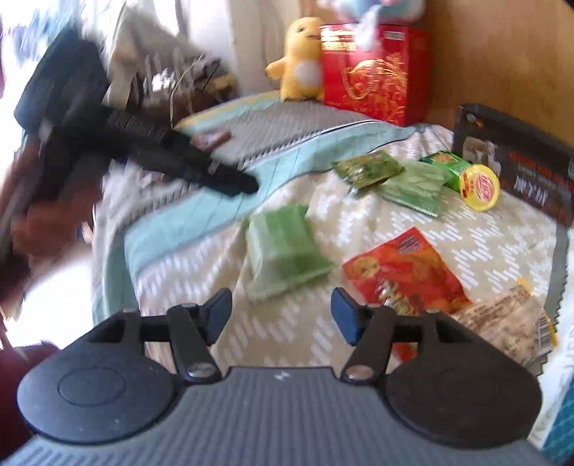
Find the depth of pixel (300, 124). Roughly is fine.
44 cm
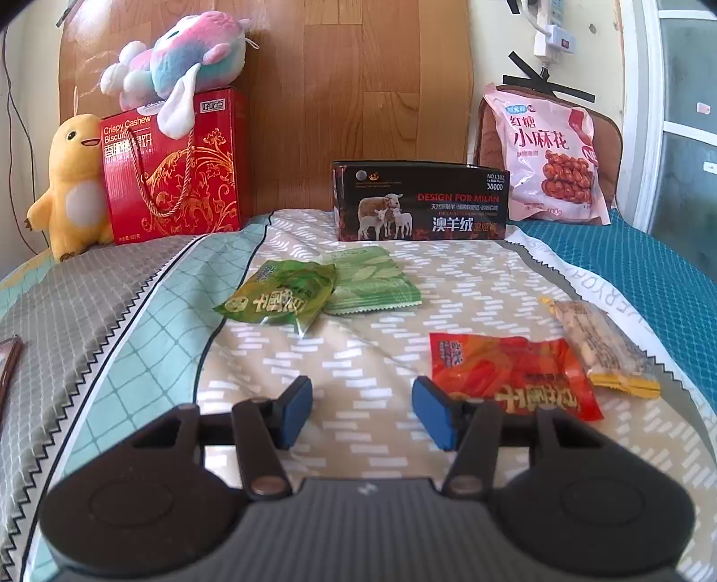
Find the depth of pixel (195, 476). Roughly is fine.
6 cm
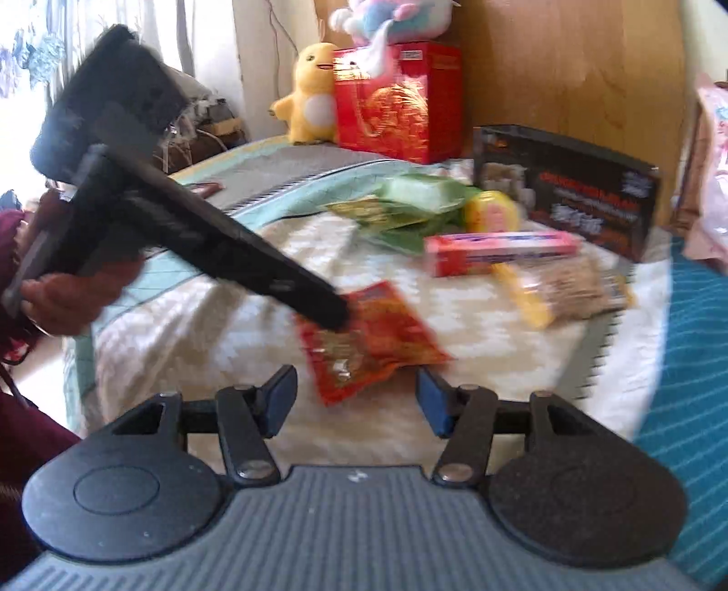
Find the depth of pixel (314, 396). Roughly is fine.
16 cm
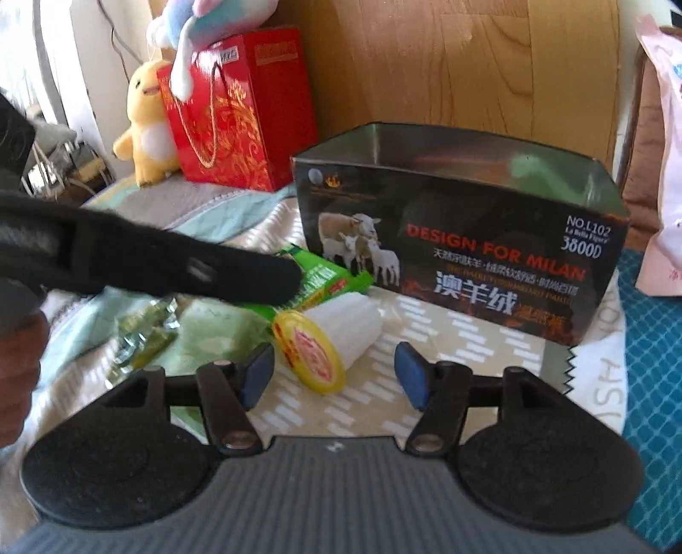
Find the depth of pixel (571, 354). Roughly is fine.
14 cm
